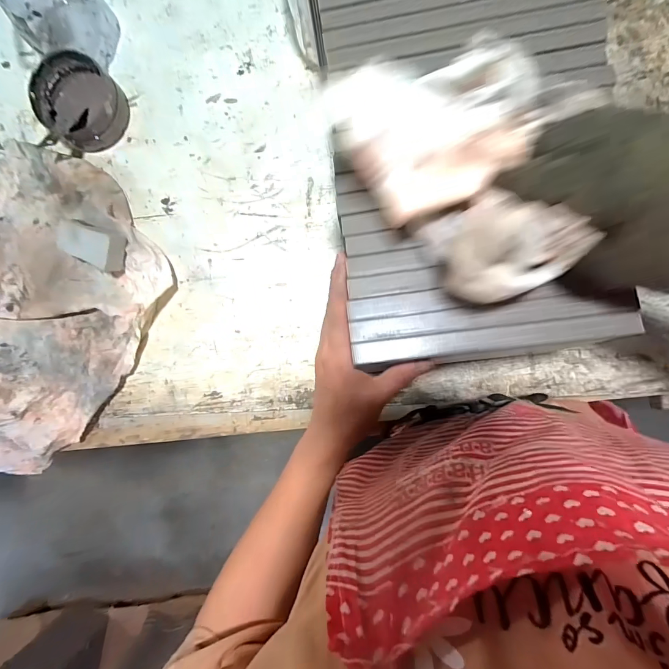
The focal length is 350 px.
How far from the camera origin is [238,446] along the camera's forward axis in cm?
138.7

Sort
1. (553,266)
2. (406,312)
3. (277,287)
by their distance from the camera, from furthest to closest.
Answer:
(277,287) > (406,312) > (553,266)

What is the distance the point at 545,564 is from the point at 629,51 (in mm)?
533

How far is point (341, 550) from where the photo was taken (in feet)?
0.58

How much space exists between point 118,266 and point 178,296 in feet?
0.24

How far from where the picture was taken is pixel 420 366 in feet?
0.89

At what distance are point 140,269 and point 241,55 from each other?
282mm

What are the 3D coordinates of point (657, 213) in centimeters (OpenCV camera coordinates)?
(15.4, -5.8, 16.9)

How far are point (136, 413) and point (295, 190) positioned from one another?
0.32 m

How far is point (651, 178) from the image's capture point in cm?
16.5

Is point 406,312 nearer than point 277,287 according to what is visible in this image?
Yes

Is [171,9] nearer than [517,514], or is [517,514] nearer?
[517,514]

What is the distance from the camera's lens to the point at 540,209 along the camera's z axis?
0.621 feet

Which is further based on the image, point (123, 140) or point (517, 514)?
point (123, 140)

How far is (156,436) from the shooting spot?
1.380 feet

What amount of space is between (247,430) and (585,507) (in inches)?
13.39

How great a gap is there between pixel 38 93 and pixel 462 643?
24.19 inches

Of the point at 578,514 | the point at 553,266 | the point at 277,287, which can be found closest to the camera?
the point at 578,514

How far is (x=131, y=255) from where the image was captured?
1.352 ft

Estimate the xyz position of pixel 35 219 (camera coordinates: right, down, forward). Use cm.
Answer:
(-35.5, -13.7, 42.1)

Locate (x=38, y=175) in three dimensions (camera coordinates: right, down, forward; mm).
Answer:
(-351, -189, 420)

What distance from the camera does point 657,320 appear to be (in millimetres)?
371

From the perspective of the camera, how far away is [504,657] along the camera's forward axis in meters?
0.12
